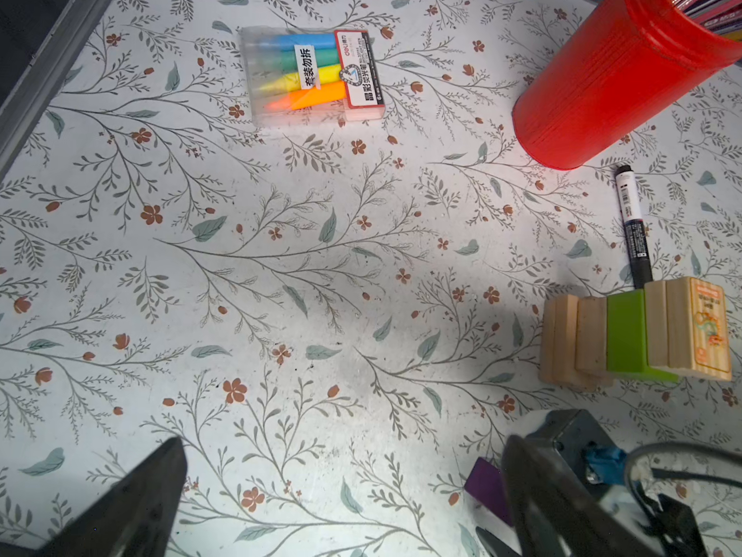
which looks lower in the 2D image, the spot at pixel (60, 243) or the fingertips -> The fingertips are lower in the 2D image.
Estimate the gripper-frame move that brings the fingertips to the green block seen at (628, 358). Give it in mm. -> Measured from the fingertips in the tool frame, the green block seen at (628, 358) lies 221 mm to the right, 77 mm down and 127 mm forward.
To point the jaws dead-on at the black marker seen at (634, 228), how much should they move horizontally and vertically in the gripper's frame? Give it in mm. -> To center the black marker seen at (634, 228) on the tool axis, the gripper moves 327 mm to the right and 29 mm down.
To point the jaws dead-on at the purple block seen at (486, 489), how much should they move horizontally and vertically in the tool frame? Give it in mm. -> Move the gripper 122 mm to the right and 183 mm down.
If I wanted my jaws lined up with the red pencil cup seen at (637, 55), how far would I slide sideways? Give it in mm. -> Maybe 236 mm to the right.
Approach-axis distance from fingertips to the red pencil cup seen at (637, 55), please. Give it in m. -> About 0.233 m, forward only.
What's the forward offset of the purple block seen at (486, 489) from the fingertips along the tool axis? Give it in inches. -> That'd be 4.0 in.
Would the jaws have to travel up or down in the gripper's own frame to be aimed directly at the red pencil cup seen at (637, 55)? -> It's up.
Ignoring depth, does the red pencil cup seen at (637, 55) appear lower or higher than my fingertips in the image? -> In the image, the red pencil cup seen at (637, 55) appears higher than the fingertips.
